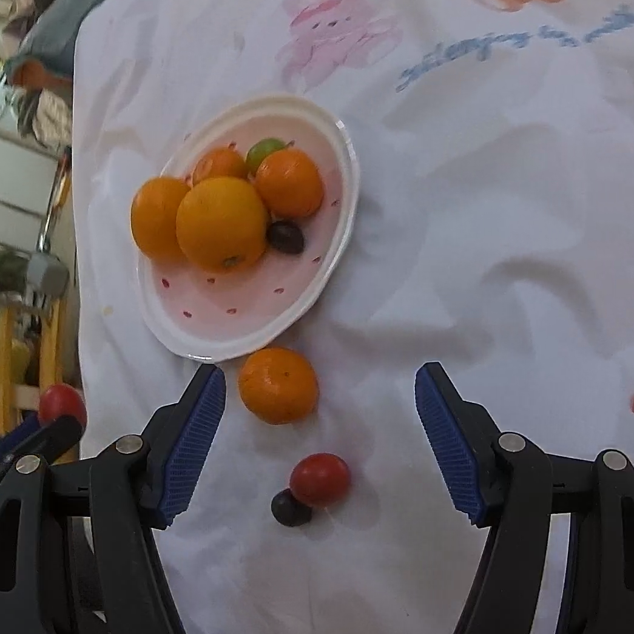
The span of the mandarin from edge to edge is 0.043 m.
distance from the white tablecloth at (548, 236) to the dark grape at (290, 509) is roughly 0.188 m
